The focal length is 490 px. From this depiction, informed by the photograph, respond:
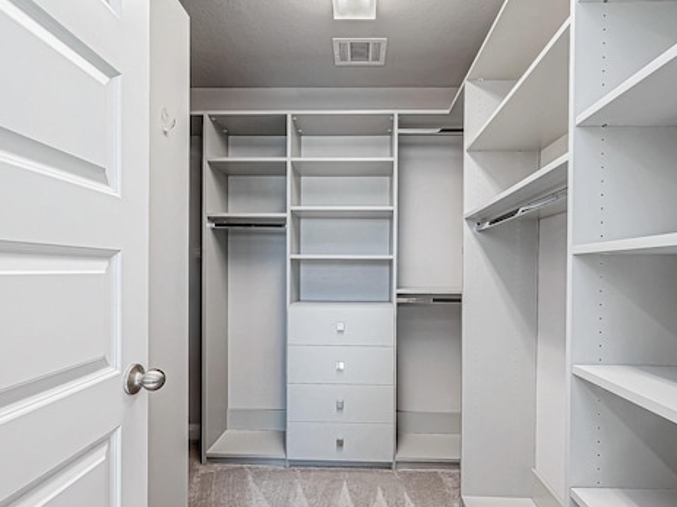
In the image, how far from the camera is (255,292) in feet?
10.9

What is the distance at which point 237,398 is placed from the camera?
10.9 ft

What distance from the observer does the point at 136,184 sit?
0.99 meters

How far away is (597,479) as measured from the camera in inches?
44.9

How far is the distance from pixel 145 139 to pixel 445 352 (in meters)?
2.58

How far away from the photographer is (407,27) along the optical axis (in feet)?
8.08

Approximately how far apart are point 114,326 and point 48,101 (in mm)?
388

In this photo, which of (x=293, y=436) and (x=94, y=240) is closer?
(x=94, y=240)

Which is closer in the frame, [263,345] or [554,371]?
[554,371]

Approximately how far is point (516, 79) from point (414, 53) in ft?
2.02

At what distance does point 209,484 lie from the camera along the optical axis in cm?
261

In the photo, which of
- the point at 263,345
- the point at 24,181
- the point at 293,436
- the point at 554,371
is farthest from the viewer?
the point at 263,345

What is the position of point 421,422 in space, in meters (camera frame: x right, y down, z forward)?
(0.55, 1.12, 3.18)

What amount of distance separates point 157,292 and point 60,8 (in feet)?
3.05

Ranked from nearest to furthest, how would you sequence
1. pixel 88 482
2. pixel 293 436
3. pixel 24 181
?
pixel 24 181
pixel 88 482
pixel 293 436

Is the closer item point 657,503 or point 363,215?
point 657,503

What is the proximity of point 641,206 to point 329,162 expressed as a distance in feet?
6.48

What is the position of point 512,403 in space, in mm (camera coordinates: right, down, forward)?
(855, 741, 2370)

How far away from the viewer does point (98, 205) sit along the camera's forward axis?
0.84 metres

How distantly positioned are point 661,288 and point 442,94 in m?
2.35

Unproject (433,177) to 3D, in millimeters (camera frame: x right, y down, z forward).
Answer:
(628, -497, 3258)

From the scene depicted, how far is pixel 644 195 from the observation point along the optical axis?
1155 millimetres

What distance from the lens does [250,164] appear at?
3.01 metres
